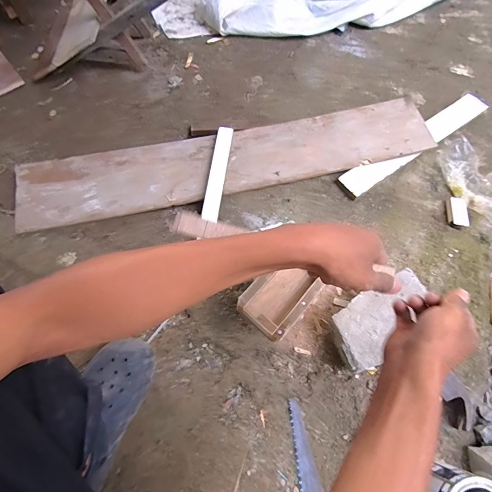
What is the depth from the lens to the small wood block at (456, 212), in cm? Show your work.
Edges: (457, 197), (457, 227)
True size parallel to the image plane ≈ 7.2 cm
Size in the image = 227 - 197 = 30 px
Focal length ≈ 310 px
Depth = focal length * true size / size in the image = 310 * 7.2 / 30 = 74.4 cm
